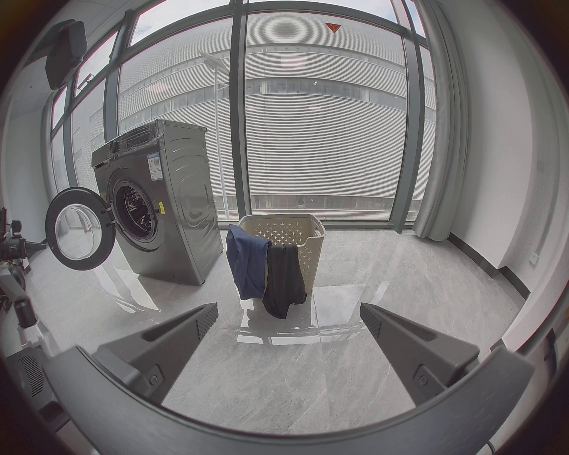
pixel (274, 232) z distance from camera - 84 centimetres.
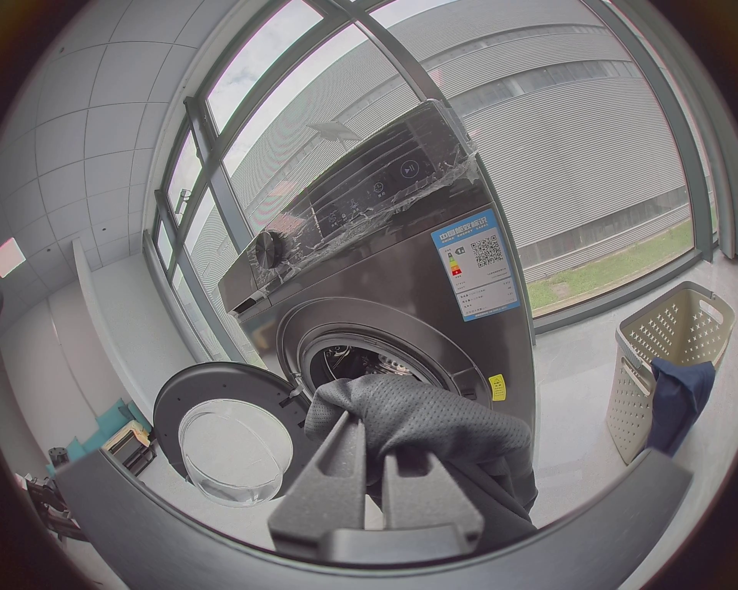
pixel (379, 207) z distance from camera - 20 centimetres.
